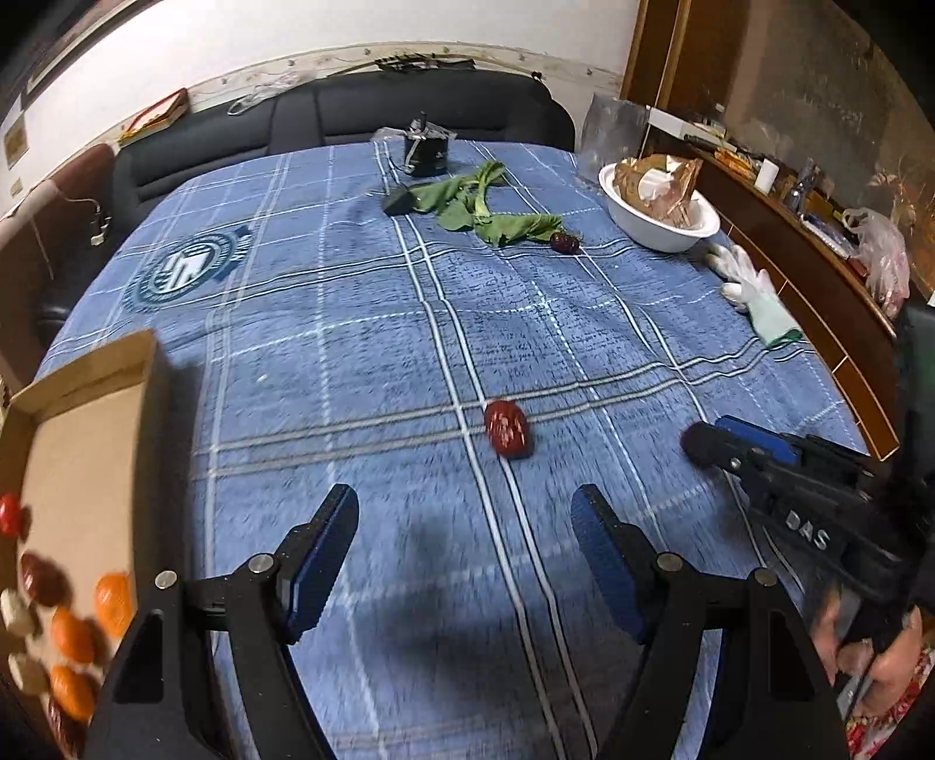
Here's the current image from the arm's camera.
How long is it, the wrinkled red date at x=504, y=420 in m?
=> 0.031 m
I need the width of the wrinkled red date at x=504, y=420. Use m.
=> 0.021 m
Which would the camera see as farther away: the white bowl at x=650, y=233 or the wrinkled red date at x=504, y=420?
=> the white bowl
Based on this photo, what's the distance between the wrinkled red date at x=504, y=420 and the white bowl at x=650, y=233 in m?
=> 0.280 m
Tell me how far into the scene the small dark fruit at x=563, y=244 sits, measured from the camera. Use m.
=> 0.296 m
